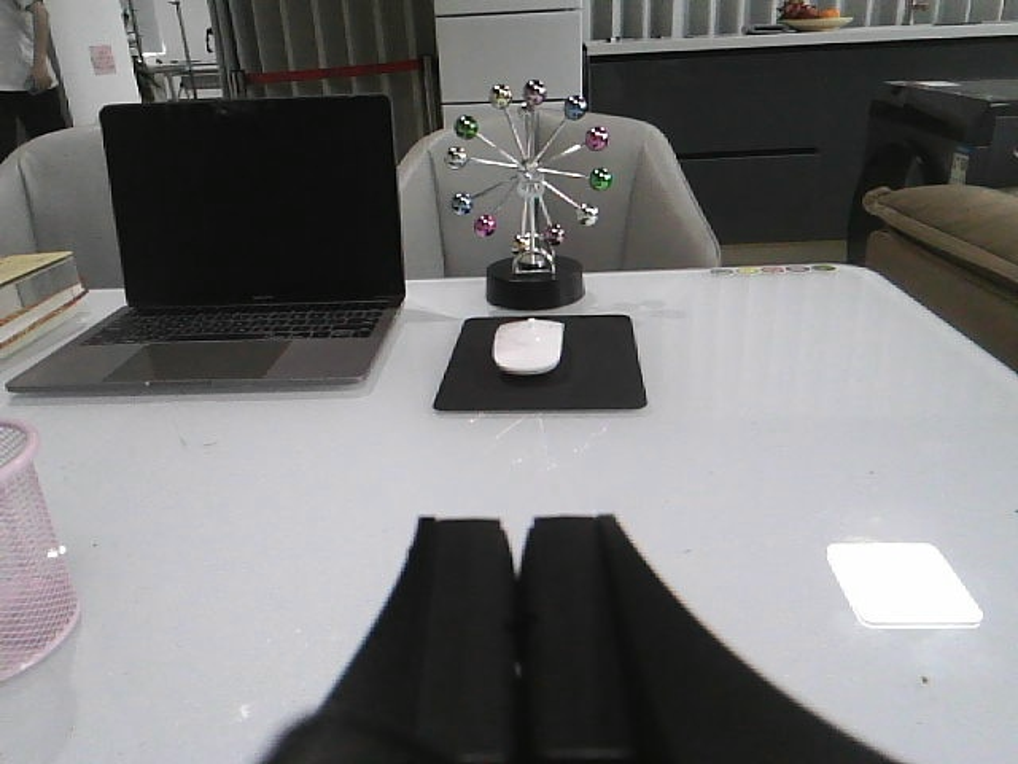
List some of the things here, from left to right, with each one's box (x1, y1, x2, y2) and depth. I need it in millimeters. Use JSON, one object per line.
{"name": "gray chair", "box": [0, 126, 122, 288], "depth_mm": 1175}
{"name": "black laptop", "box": [6, 94, 406, 392], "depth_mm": 821}
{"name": "gray chair", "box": [399, 105, 721, 279], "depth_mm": 985}
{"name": "black mouse pad", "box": [434, 315, 646, 411], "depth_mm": 655}
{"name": "colorful ball sculpture", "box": [445, 80, 614, 274], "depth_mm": 774}
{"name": "white computer mouse", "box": [492, 318, 565, 376], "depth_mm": 646}
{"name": "white square sticky note", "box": [827, 543, 983, 629], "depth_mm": 393}
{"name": "brown cushion", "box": [864, 185, 1018, 283], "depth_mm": 1324}

